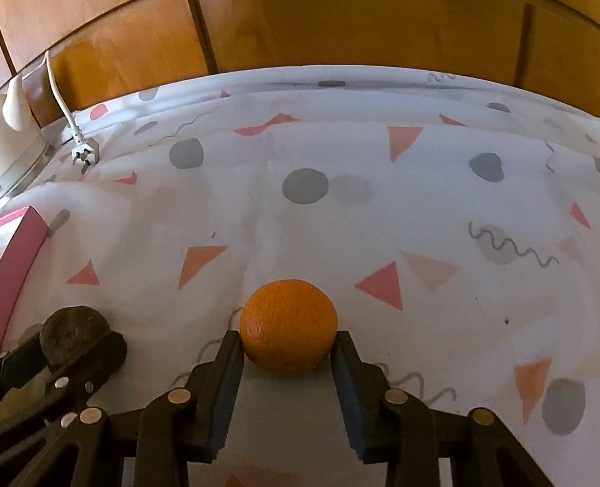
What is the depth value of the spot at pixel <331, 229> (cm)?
Around 17.1 cm
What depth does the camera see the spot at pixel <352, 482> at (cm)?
Around 8.6 cm
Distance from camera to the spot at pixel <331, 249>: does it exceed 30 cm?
No
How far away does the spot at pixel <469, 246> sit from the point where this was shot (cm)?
Around 15.3 cm
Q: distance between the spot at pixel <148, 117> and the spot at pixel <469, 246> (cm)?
Around 36.2 cm
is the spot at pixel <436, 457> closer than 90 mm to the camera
Yes
